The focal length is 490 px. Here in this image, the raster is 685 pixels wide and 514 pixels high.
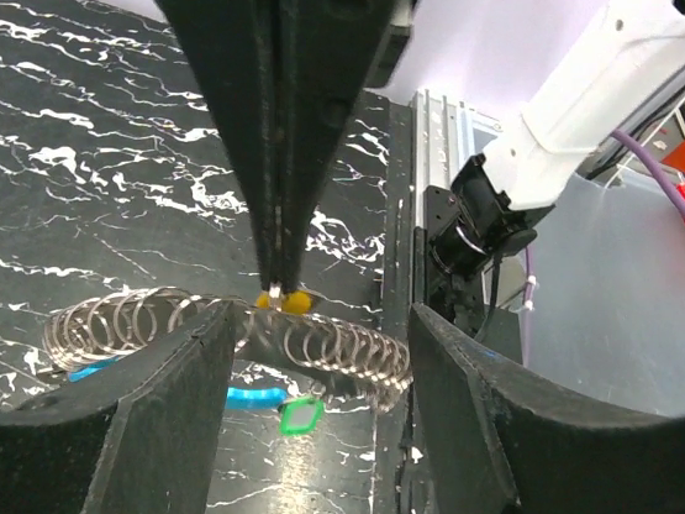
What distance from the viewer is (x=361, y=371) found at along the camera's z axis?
19.2 centimetres

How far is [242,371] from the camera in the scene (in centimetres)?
41.8

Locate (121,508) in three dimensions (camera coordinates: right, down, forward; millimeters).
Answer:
(-31, 36, 67)

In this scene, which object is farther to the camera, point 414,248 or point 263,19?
point 414,248

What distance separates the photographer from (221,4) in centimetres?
9.4

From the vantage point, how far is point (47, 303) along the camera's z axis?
39.0 centimetres

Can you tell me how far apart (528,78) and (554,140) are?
371mm

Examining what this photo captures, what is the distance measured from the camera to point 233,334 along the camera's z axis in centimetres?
14.4

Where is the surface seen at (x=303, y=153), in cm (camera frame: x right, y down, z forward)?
(-1.1, -2.8, 13.3)

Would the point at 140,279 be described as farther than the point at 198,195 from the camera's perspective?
No

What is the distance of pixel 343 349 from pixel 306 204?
0.215 ft

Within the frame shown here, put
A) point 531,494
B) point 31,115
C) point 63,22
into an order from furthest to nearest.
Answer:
1. point 63,22
2. point 31,115
3. point 531,494

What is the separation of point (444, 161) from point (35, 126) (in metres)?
0.486

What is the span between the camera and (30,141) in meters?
0.462

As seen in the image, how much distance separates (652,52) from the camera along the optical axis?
1.002 feet

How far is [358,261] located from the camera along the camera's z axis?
1.710 ft

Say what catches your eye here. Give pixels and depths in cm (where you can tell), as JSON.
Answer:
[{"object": "blue strip", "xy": [251, 394]}, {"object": "yellow-orange key", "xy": [288, 304], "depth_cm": 18.2}, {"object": "green tag", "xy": [296, 418]}]

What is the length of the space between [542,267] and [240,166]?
0.556 metres
